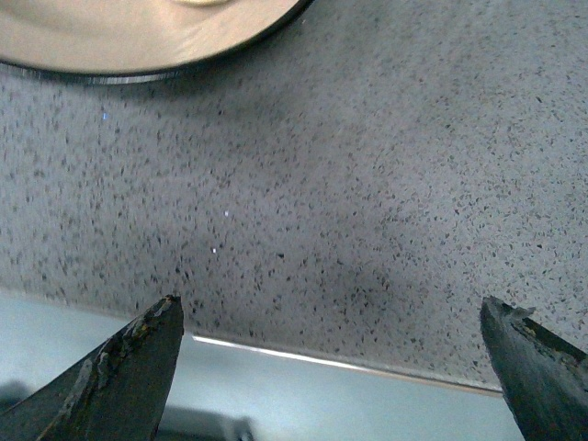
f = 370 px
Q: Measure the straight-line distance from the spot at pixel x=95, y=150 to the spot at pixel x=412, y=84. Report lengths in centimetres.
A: 18.1 centimetres
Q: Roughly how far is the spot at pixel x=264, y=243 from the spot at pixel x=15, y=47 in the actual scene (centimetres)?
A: 12.6 centimetres
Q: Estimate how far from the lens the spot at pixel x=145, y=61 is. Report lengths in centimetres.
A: 14.5 centimetres
